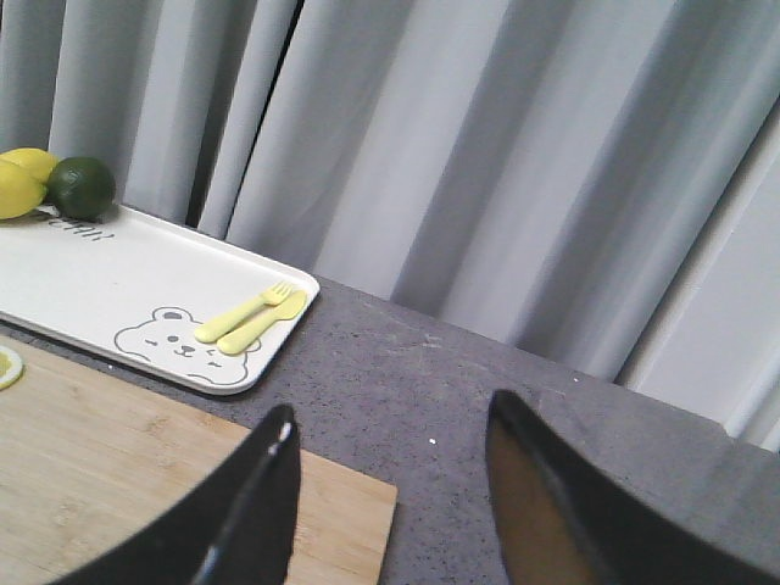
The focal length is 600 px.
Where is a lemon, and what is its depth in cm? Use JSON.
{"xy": [22, 194], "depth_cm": 60.8}
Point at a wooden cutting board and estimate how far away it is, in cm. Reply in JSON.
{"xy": [101, 453], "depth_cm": 37.6}
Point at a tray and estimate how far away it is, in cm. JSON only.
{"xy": [123, 287], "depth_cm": 57.8}
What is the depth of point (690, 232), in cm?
68.1
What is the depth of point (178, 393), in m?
0.472
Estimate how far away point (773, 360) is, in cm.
67.0
